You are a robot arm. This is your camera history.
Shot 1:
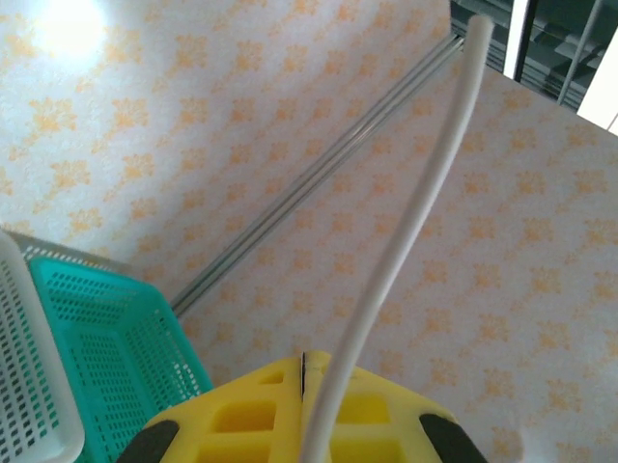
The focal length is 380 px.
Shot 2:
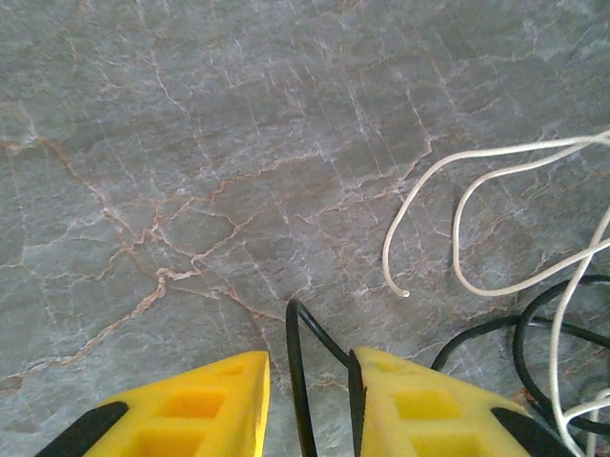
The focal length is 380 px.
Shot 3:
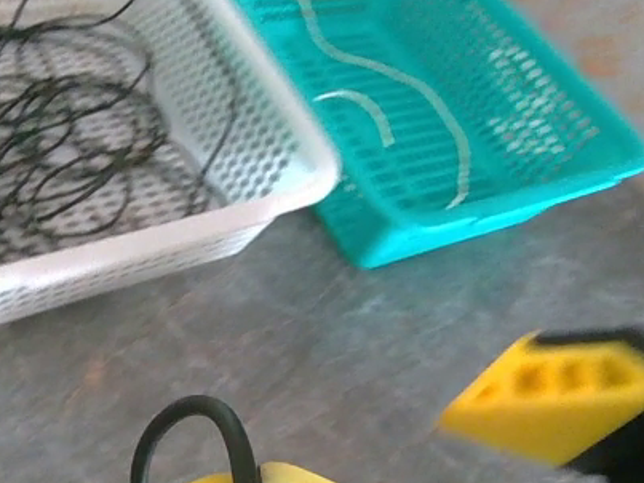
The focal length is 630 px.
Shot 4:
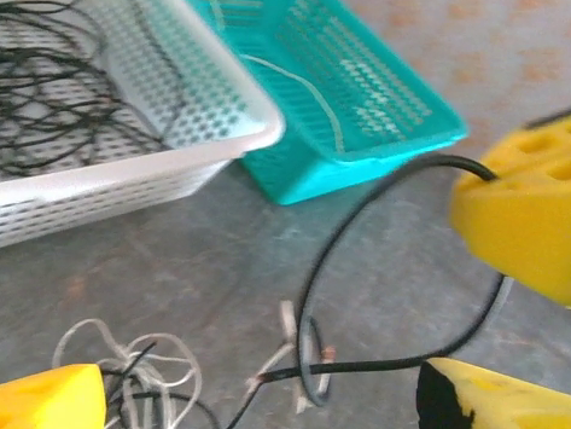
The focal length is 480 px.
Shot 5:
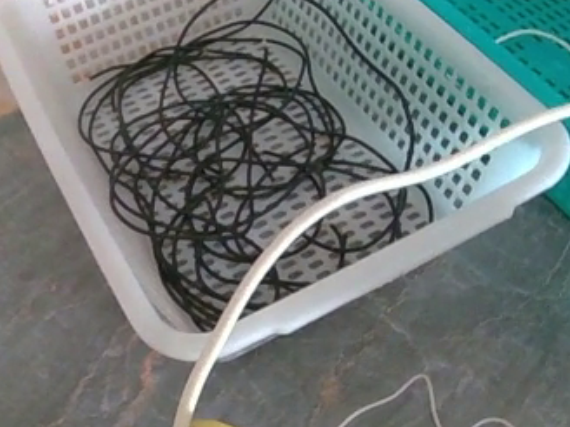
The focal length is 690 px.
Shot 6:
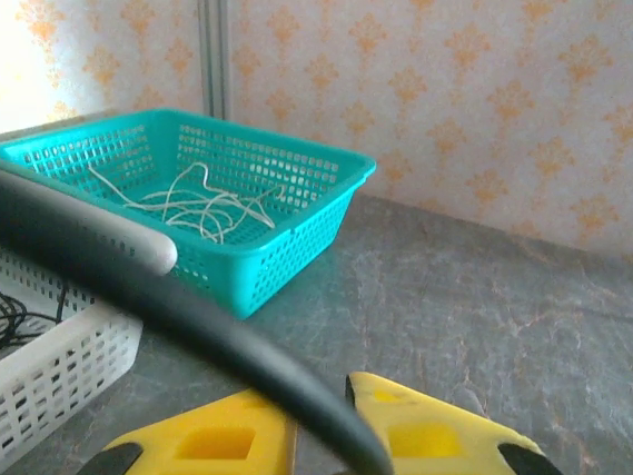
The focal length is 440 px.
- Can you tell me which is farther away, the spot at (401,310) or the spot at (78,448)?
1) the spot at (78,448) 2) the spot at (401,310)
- 2)
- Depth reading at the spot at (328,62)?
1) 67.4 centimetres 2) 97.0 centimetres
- 1)
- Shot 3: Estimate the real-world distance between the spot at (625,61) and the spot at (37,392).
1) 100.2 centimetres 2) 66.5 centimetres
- 2)
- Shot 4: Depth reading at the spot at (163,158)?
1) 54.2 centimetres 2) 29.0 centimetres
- 2)
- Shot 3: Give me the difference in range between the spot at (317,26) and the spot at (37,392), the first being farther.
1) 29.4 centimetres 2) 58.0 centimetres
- 1)
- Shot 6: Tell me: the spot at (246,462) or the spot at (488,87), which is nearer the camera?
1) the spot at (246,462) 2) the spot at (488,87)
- 1)
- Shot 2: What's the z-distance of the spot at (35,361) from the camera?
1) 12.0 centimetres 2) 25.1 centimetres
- 1)
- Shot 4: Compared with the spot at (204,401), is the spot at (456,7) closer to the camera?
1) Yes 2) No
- 2)
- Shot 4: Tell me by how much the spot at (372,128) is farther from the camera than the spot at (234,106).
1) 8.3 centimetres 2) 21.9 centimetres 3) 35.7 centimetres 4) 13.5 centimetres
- 2)
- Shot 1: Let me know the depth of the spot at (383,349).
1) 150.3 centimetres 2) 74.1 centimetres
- 2)
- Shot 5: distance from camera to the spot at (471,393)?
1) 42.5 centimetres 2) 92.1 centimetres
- 1)
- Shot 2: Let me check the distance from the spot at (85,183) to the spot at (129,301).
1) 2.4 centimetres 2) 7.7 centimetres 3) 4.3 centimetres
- 3)
